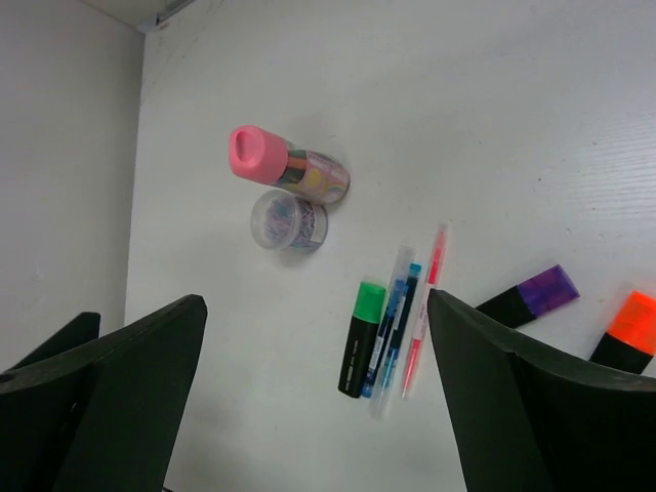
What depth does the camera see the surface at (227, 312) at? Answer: The depth is 491 mm.
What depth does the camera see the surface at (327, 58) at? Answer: The depth is 440 mm.
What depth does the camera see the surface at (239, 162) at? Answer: The depth is 313 mm.
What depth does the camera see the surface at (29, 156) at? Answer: The depth is 576 mm.
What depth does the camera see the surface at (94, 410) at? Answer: The depth is 82 mm.
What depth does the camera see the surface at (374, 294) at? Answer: The depth is 358 mm.
